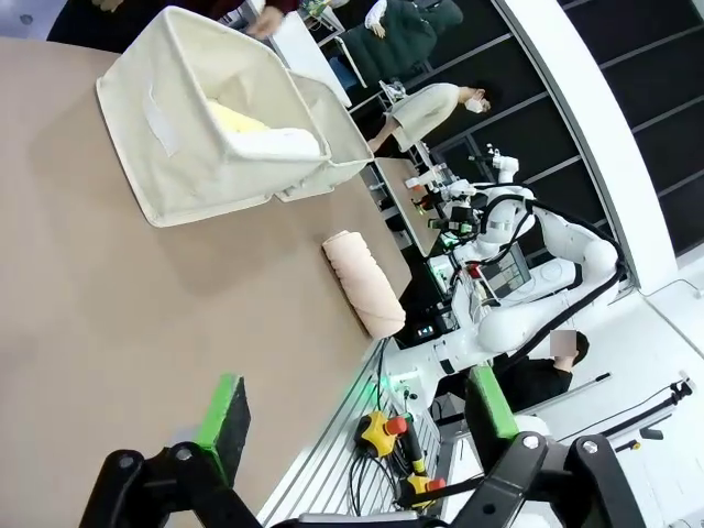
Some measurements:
the cream-pink towel roll at (x=363, y=281) rearward offset from the pale yellow towel at (x=237, y=117) (centimeters) ... 20
the point at (x=7, y=254) depth (from camera) (centimeters) ... 23
range to the point at (x=415, y=242) (centimeters) ... 208
the point at (x=565, y=129) depth from viewpoint (centimeters) ... 408
lens-to-point at (x=275, y=375) distance (centimeters) ... 48
which farther the point at (x=222, y=211) or the point at (x=171, y=306) ... point at (x=222, y=211)
3D dist the cream-pink towel roll at (x=363, y=281) to the pale yellow towel at (x=237, y=117) (centimeters) ... 36
the point at (x=394, y=188) camera range (centimeters) ... 212
